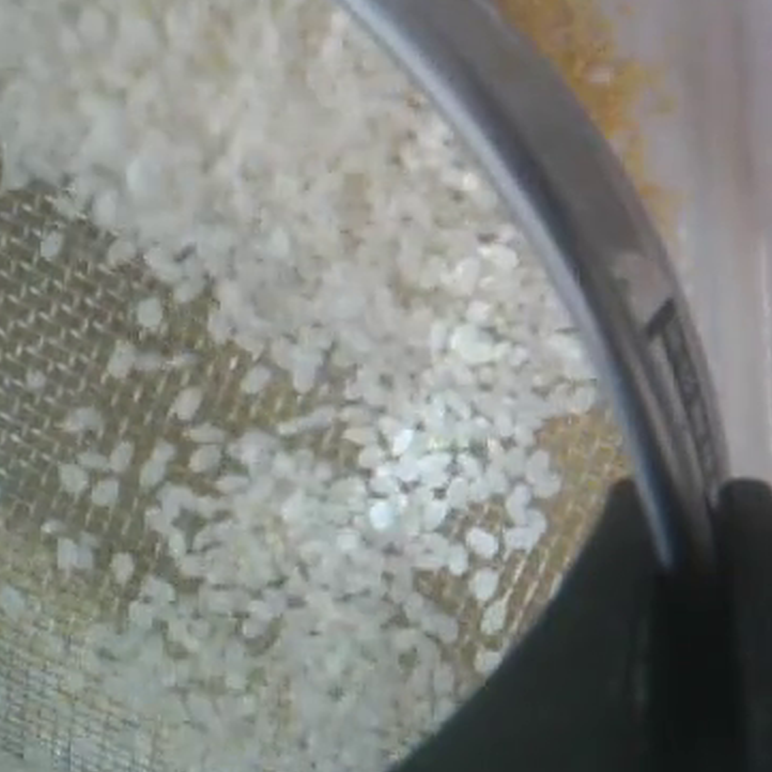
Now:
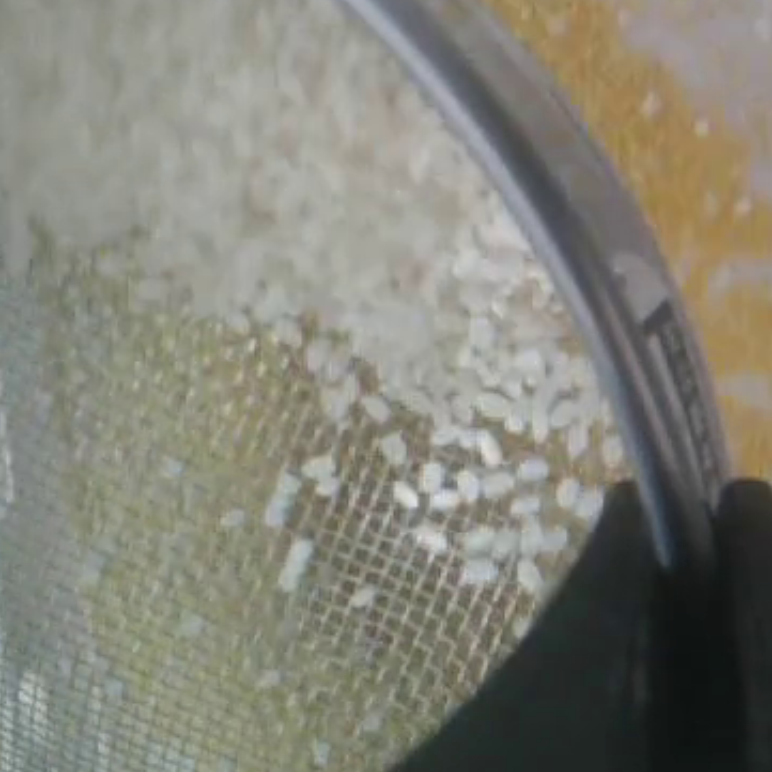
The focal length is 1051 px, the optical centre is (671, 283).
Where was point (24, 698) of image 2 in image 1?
out of view
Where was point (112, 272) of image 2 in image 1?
out of view
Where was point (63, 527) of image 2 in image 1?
out of view
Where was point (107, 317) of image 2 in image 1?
out of view
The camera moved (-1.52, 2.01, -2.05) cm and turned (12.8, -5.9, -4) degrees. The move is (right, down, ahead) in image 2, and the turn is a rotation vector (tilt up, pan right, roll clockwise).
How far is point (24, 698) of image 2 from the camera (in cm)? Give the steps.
Same point in image 1: out of view, so can't triangulate
Depth ≈ 16.8 cm
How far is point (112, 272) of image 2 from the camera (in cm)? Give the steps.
Same point in image 1: out of view, so can't triangulate
Depth ≈ 15.8 cm
